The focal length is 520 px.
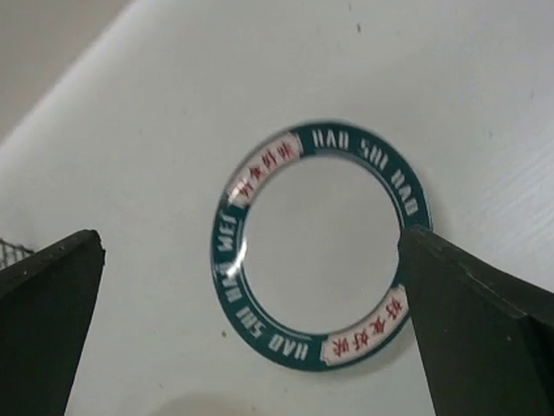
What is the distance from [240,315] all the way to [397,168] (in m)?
0.165

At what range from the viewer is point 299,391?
1.269ft

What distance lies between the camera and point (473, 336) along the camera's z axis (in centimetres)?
9.9

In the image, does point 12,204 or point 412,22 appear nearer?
point 412,22

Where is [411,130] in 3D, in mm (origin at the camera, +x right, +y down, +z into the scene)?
(97, -56, 373)

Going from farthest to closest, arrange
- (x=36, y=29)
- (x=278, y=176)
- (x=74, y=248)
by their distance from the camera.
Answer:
(x=36, y=29)
(x=278, y=176)
(x=74, y=248)

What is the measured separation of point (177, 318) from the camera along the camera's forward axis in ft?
1.490

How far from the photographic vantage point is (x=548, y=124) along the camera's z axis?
32.8cm

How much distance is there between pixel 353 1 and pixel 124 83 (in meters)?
0.262

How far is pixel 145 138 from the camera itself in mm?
512

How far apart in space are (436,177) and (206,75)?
24.0 centimetres

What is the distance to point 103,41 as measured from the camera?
22.60 inches

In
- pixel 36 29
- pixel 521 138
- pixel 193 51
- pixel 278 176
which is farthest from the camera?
pixel 36 29

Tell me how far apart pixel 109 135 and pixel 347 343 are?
1.078ft

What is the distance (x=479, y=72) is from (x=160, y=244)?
0.304m

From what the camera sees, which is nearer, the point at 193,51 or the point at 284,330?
the point at 284,330

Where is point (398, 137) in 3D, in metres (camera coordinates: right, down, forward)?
(0.089, -0.052, 0.378)

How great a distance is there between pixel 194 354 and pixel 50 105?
355 millimetres

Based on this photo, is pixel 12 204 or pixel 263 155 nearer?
pixel 263 155

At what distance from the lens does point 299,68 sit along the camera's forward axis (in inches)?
16.97

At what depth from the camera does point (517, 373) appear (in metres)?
0.082

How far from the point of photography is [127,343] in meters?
0.479

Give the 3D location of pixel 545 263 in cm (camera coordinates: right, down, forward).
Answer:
(16.2, 3.3, 31.8)
